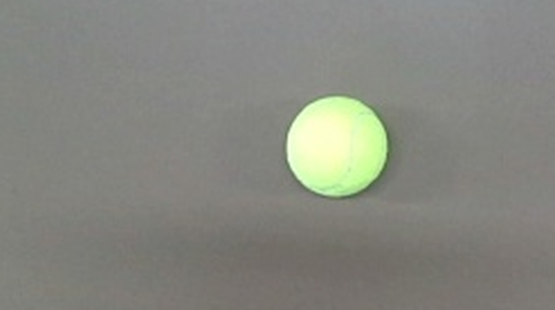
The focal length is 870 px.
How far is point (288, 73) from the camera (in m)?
0.605
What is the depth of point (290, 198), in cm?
61.6
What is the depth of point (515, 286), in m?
0.622
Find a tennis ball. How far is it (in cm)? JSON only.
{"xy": [333, 135], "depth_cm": 55.7}
